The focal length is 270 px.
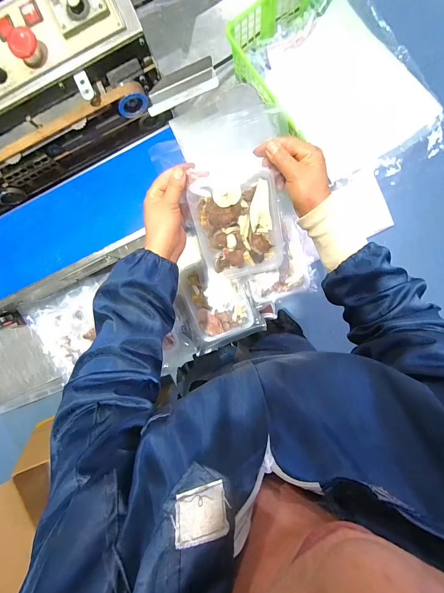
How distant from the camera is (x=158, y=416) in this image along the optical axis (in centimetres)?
28.2

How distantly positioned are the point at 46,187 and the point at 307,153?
473 millimetres

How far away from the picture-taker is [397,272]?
1.216 ft

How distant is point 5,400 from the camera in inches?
27.69

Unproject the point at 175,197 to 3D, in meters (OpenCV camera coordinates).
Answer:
(-0.063, -0.132, 0.379)

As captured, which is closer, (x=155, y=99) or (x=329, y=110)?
(x=155, y=99)

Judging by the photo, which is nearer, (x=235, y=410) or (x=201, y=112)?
(x=235, y=410)

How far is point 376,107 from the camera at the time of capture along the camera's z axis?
579 mm

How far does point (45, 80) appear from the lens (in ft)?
1.341

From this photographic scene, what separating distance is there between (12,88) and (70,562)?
56.6cm

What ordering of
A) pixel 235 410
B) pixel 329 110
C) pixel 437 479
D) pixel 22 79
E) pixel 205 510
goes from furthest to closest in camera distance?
pixel 329 110
pixel 22 79
pixel 235 410
pixel 437 479
pixel 205 510

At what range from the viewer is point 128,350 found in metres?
0.353

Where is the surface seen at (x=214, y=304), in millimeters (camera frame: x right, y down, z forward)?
(-17, 20, 602)

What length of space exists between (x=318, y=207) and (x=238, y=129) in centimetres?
23.0

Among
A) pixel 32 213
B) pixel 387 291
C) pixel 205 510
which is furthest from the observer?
pixel 32 213

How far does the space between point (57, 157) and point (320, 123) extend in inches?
22.11

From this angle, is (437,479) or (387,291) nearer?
(437,479)

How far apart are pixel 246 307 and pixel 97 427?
1.242ft

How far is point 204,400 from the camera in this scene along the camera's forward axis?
0.913ft

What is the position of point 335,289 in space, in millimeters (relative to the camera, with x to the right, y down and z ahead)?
(158, -9, 386)

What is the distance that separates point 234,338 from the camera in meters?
0.612

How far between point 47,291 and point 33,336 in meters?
0.151

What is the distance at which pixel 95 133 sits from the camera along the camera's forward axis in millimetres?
471
